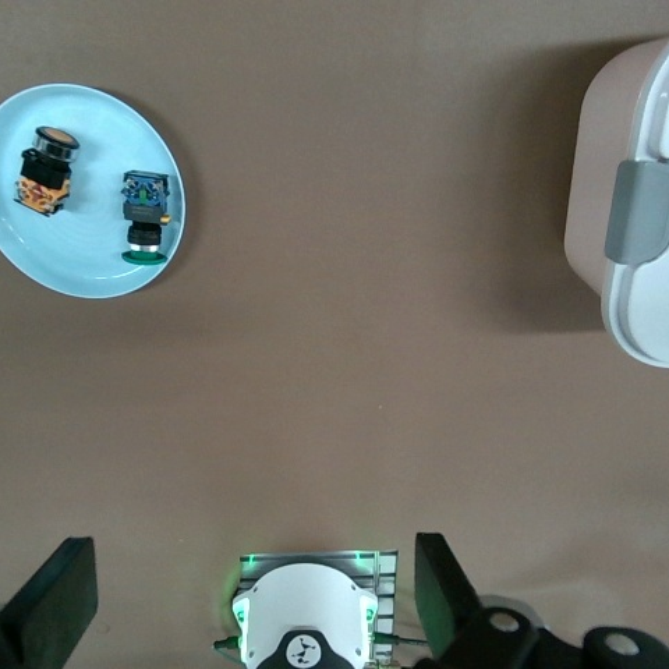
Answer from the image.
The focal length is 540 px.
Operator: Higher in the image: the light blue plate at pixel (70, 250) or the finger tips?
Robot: The light blue plate at pixel (70, 250)
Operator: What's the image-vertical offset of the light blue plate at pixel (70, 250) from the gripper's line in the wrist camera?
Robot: Up: 0.117 m
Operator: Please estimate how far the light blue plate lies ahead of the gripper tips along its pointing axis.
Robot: 0.351 m
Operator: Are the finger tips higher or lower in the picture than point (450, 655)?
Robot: Higher
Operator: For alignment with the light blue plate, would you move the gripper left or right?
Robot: Left
